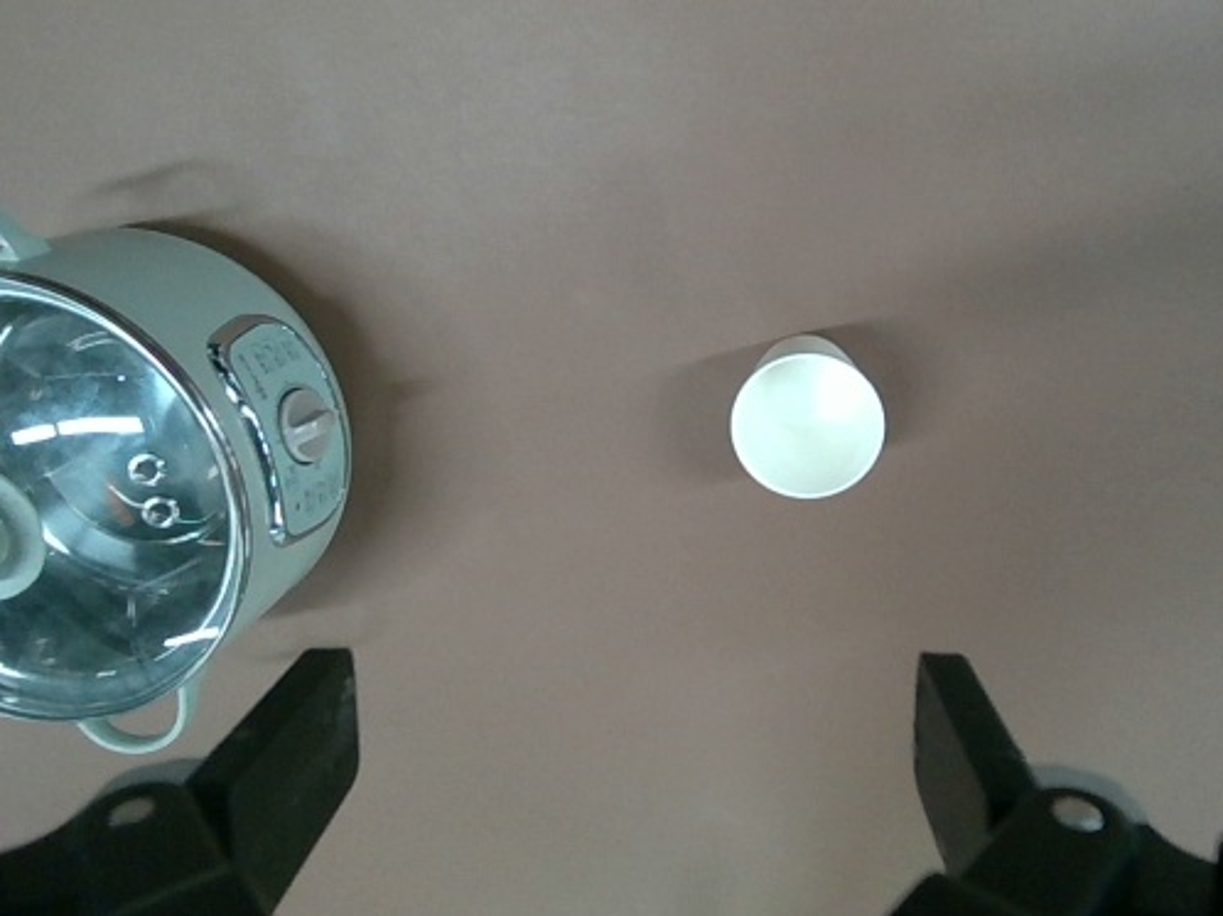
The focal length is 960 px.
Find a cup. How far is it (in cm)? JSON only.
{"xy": [804, 413], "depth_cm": 48.0}
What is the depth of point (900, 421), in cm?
56.2
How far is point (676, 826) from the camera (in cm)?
64.3
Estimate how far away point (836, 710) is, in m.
0.612
